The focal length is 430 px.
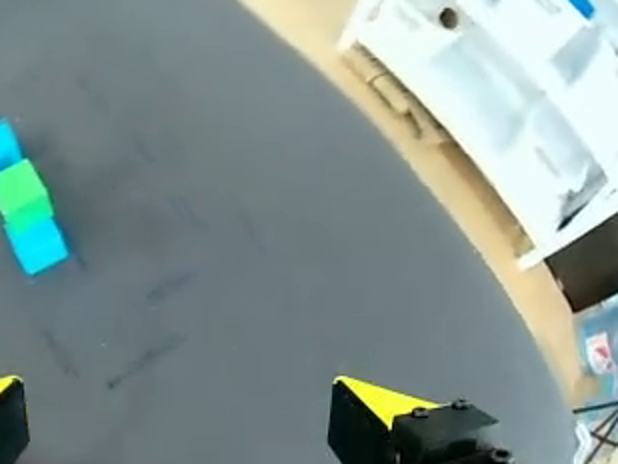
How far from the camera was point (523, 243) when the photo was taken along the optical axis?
1.527 metres

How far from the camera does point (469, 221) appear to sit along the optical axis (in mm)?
1465

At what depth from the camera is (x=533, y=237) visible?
1418 mm

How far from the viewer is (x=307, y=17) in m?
1.669

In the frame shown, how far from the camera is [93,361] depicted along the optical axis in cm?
23.0

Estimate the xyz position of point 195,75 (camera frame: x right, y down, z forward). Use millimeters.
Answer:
(-99, -146, 361)

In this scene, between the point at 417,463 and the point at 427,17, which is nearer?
the point at 417,463

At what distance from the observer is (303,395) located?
274mm

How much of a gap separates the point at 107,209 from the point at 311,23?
164.0 cm

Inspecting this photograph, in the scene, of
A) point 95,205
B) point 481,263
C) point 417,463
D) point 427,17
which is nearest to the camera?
point 417,463

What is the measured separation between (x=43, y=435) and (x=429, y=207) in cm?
36.4

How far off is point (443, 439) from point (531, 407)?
360mm

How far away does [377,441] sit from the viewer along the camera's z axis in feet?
0.293

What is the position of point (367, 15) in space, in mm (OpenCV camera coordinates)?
(266, -817, 1470)

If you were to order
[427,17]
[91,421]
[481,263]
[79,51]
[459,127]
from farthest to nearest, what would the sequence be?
1. [459,127]
2. [427,17]
3. [481,263]
4. [79,51]
5. [91,421]

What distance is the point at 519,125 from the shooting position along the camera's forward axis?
1451mm

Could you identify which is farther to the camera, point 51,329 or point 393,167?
point 393,167

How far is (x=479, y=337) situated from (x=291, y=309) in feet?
0.599

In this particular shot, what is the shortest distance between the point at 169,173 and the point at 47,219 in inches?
4.30

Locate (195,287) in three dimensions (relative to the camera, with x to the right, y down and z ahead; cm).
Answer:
(-7.7, 3.8, 27.8)

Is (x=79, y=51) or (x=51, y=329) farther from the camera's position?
(x=79, y=51)

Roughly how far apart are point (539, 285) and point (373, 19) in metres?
1.191

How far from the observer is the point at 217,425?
24.3 cm
